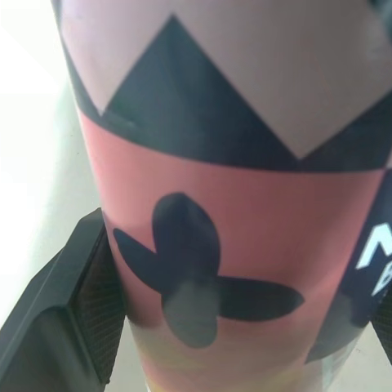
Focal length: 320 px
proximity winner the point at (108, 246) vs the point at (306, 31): point at (306, 31)
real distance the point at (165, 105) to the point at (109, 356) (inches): 2
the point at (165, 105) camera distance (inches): 2
